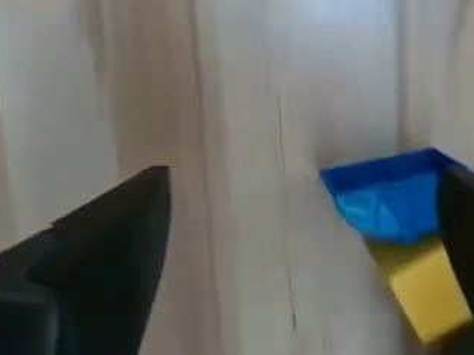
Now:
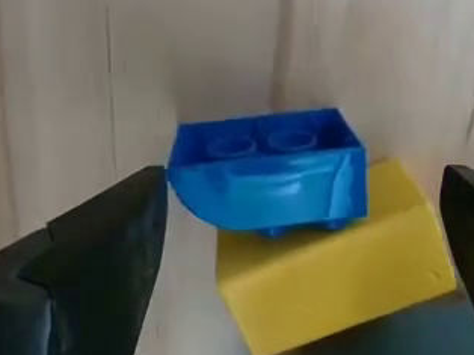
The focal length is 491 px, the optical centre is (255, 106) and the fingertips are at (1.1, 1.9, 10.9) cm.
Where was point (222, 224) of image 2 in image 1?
[372, 232]
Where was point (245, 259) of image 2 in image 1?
[399, 258]
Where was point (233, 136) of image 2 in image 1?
[367, 172]
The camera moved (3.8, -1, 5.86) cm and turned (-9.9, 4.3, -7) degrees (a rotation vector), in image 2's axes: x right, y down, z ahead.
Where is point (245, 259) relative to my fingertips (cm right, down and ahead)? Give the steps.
Match in image 1: (399, 258)
Lens distortion: small
Corrected for the turn = (399, 258) rotated by (9.9, -4.3, 7) degrees = (342, 180)
Parallax in x = 342 - 245 = 97 px
Pixels from centre = 342 - 255 = 87 px
Depth = (focal length * move right - pixels from centre * move ahead) / parallax = (491 * 3.8 - 87 * 5.86) / 97 = (1865.8 - 509.82) / 97 = 1355.98 / 97 = 14.0 cm
Right of the camera = (x - centre x) * depth / focal length = (245 - 255) * 14.0 / 491 = -0.3 cm
Down from the camera = (y - centre y) * depth / focal length = (259 - 106) * 14.0 / 491 = 4.4 cm
Offset = (right, down, depth) - fingertips = (-0.3, 4.4, 14.0) - (1.1, 1.9, 10.9) = (-1.4, 2.5, 3.1) cm
Between the fingers? no
